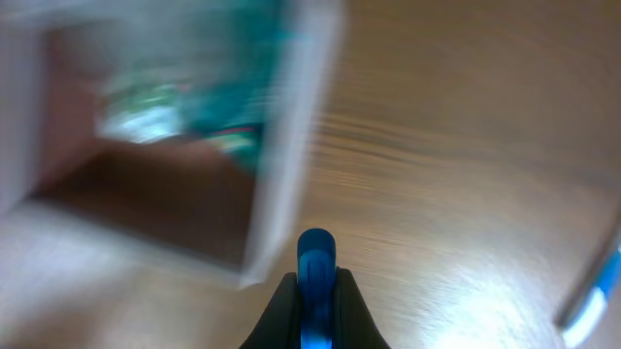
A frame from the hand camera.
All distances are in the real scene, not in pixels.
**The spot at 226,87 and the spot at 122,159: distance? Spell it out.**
fourteen centimetres

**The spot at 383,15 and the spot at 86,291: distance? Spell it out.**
forty-one centimetres

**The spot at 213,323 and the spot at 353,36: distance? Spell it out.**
thirty-one centimetres

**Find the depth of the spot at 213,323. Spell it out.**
thirty-two centimetres

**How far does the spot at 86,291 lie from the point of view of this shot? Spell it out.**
thirty-five centimetres

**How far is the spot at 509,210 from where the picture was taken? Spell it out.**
twenty-five centimetres

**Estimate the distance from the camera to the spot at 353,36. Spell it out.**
twenty-five centimetres

